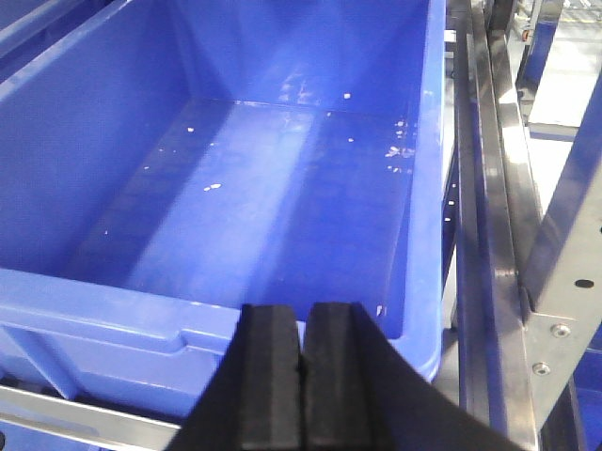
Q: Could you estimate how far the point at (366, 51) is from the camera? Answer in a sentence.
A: The camera is separated from the point at (366, 51) by 0.571 meters.
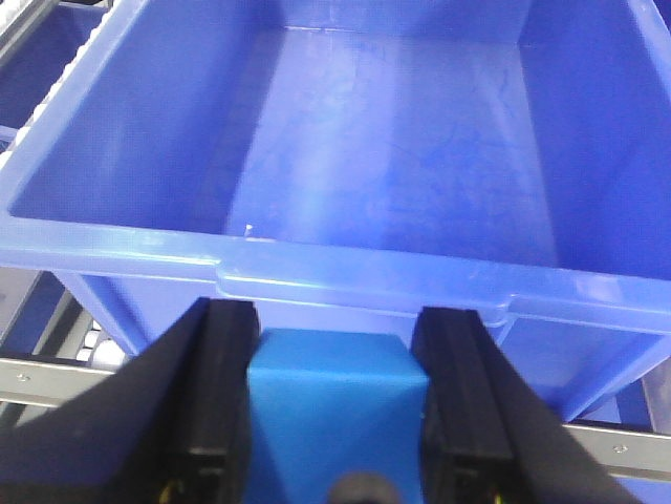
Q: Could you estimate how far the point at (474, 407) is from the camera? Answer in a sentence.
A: The camera is separated from the point at (474, 407) by 0.083 meters.
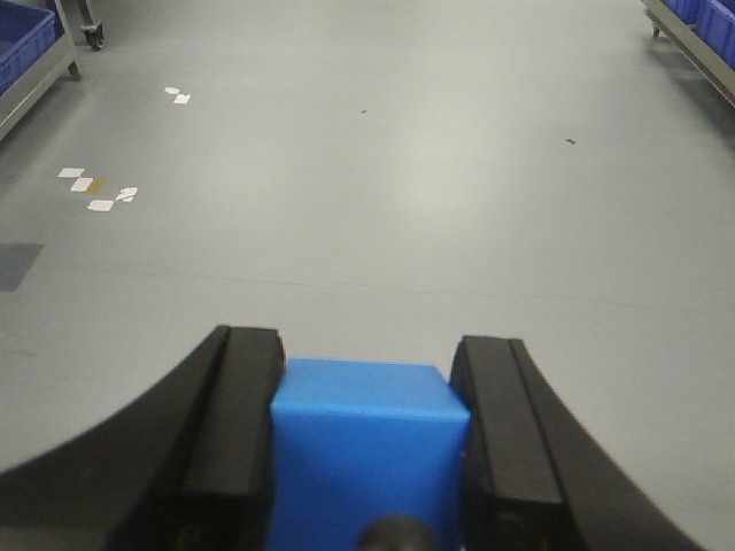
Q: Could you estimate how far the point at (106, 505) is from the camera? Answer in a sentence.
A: The camera is separated from the point at (106, 505) by 0.065 meters.
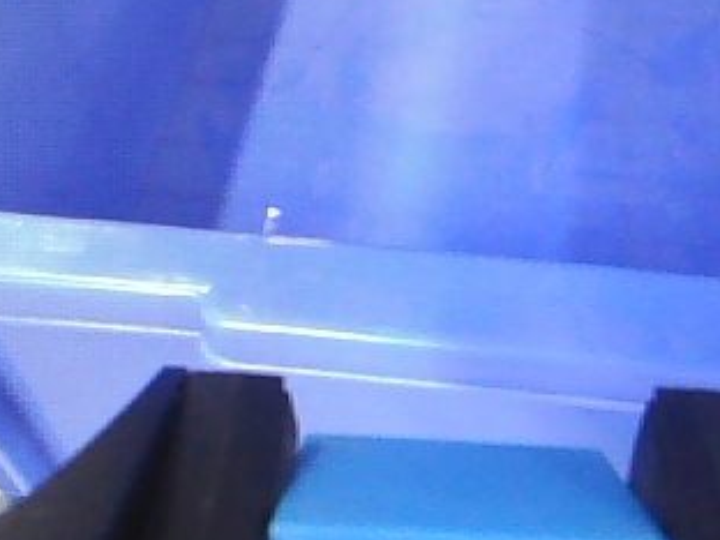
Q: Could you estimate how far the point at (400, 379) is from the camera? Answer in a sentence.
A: The camera is separated from the point at (400, 379) by 0.225 meters.
